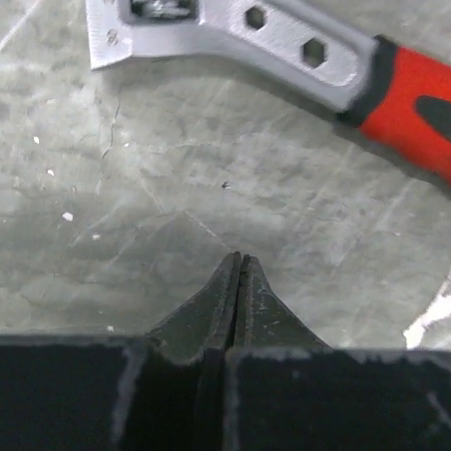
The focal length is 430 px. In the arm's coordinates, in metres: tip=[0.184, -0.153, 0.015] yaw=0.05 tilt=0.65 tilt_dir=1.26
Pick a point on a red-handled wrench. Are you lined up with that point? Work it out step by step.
Red-handled wrench: pixel (438, 122)
Where the gripper would land if lowered straight down: (237, 254)
Gap right in the picture ≈ 0.064 m
Gap up in the picture ≈ 0.049 m
Picture right, in the arm's axes = (cos(yaw), sin(yaw)) = (cos(0.05), sin(0.05)) = (0.999, 0.050)
Picture up, in the arm's axes = (-sin(yaw), cos(yaw)) = (-0.050, 0.999)
Move = gap right × picture right + gap up × picture up = 0.064 × (0.999, 0.050) + 0.049 × (-0.050, 0.999) = (0.061, 0.052) m
Target = tip + move = (0.184, -0.153) + (0.061, 0.052) = (0.245, -0.101) m
Distance to move = √(0.061² + 0.052²) = 0.080 m
Lined up (within 0.02 m)? 0.080 ≥ 0.02, so no
